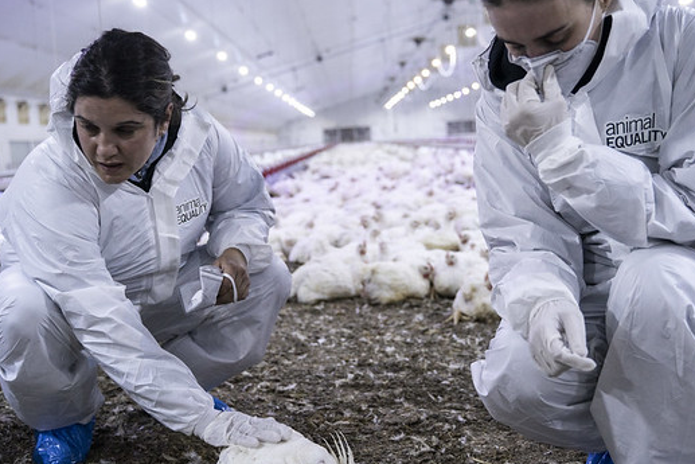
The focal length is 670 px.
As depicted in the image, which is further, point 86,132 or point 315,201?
point 315,201

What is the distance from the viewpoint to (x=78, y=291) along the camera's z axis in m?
1.90

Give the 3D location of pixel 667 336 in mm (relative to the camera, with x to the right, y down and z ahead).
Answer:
(664, 217, 1365)

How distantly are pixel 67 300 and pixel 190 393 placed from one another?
44 centimetres

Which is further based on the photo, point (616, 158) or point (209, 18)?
point (209, 18)

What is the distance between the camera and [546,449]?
1.98 m

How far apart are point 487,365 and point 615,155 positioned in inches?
24.6

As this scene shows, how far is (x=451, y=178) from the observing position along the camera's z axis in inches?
360

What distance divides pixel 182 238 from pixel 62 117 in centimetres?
55

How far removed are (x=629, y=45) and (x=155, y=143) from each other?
1346 millimetres

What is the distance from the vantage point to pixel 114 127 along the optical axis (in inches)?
73.8

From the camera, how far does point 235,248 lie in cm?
238

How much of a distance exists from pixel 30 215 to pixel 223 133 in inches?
29.2

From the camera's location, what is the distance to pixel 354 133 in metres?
47.2

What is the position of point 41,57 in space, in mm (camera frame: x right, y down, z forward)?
(-6736, -3856, 15114)

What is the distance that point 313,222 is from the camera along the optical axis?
19.3 ft

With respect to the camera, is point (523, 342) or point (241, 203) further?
point (241, 203)

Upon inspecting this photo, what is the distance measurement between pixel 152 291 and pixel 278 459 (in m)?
0.83

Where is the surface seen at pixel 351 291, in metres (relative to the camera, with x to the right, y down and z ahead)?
(0.03, 0.35, 3.97)

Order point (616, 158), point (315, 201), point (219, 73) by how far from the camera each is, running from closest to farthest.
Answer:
point (616, 158), point (315, 201), point (219, 73)

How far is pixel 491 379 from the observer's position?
165cm

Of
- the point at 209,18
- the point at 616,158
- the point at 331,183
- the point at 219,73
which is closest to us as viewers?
the point at 616,158

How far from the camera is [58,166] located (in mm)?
2044
